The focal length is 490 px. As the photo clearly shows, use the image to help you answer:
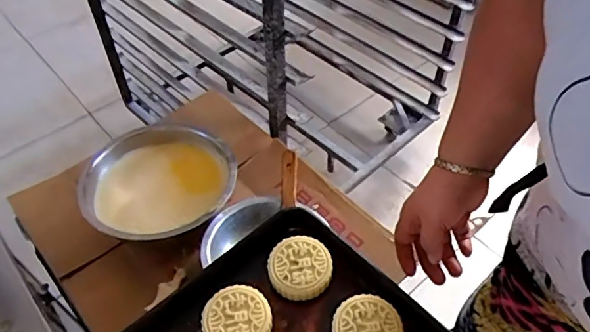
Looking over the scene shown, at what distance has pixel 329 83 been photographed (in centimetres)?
173.9

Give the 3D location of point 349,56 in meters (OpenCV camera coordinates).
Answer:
(0.177, -0.354, 1.587)

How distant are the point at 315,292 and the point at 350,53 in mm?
1164

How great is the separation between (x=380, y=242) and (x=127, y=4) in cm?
103.0

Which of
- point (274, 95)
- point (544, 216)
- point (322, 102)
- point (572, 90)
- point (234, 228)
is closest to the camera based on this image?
point (572, 90)

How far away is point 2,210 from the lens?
159.7 cm

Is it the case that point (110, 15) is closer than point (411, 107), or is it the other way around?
point (110, 15)

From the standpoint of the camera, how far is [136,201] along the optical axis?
0.748 meters

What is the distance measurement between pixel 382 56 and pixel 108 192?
1.053 meters

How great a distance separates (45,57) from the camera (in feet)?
6.781

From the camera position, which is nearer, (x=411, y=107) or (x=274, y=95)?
(x=274, y=95)

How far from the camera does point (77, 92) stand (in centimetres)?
182.1

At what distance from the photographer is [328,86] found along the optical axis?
68.61 inches

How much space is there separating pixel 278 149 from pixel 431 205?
421 mm

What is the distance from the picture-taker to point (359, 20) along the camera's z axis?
4.999ft

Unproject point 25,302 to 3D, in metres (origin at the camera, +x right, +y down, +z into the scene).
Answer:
(-0.338, 0.172, 0.618)

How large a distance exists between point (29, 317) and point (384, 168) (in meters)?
1.085

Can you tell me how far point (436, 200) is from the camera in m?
0.526

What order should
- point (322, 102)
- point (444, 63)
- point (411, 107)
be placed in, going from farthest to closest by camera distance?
point (322, 102), point (411, 107), point (444, 63)

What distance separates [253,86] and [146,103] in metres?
0.701

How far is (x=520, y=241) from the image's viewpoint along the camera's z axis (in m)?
0.649

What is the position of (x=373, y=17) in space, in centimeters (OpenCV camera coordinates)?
(24.4, -46.3, 153.4)

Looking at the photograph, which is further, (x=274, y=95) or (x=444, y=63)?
(x=444, y=63)
